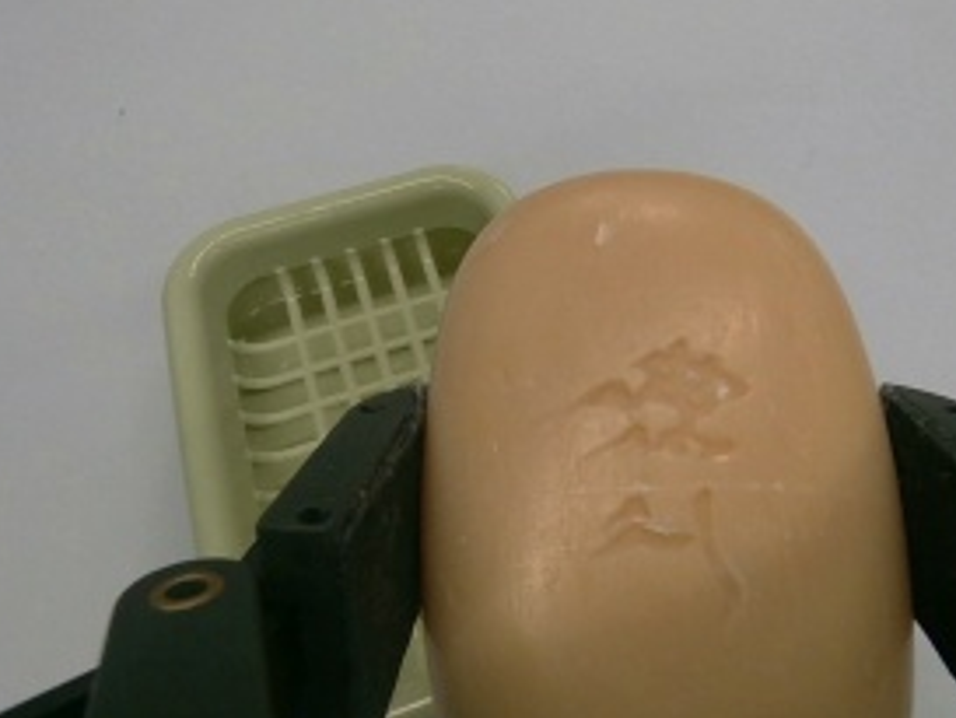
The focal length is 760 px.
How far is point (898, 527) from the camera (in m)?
0.09
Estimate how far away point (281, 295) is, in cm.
19.1
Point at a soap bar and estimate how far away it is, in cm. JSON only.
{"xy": [663, 502], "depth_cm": 7.6}
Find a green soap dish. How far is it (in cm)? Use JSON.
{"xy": [306, 327], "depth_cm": 18.9}
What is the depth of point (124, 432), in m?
0.19
